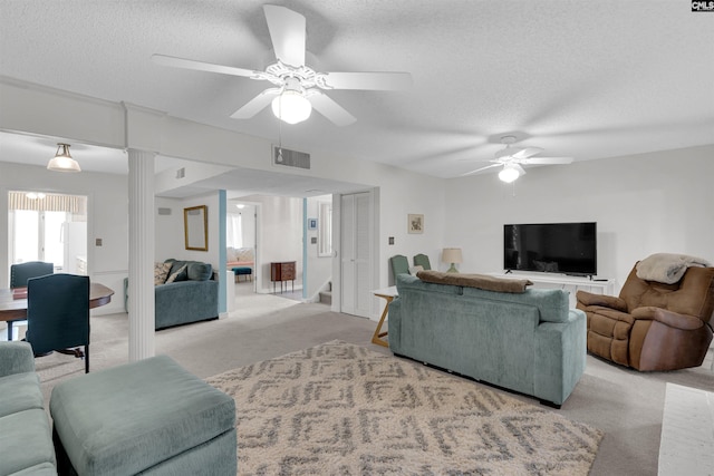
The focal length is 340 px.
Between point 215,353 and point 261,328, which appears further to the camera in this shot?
point 261,328

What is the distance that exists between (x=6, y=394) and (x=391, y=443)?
2.09m

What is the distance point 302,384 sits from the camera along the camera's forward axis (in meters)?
2.96

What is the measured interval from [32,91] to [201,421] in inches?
109

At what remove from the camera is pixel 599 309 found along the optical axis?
144 inches

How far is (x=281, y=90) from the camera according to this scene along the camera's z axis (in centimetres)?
195

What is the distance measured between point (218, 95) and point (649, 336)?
14.2ft

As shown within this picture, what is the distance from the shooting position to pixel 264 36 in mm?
1930

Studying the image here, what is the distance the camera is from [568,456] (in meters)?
1.99

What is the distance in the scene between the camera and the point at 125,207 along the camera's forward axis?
19.9 feet

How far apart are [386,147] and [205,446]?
144 inches

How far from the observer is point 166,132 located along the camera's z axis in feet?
10.4

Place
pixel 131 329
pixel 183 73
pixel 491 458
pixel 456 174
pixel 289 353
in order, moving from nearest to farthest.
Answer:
pixel 491 458 → pixel 183 73 → pixel 131 329 → pixel 289 353 → pixel 456 174

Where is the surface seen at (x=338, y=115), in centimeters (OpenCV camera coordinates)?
(-12, -83, 231)

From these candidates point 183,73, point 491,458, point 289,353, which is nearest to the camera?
point 491,458

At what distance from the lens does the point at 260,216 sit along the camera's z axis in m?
7.87

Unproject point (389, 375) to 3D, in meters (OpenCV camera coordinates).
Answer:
(0.30, 1.26, 3.14)

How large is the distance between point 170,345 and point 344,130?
3265mm

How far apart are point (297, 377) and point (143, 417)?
1.77m

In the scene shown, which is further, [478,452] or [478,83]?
[478,83]

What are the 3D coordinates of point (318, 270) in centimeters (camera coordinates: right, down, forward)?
(-78, 66, 693)

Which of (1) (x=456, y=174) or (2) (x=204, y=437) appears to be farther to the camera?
(1) (x=456, y=174)

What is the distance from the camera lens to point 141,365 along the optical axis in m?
2.03
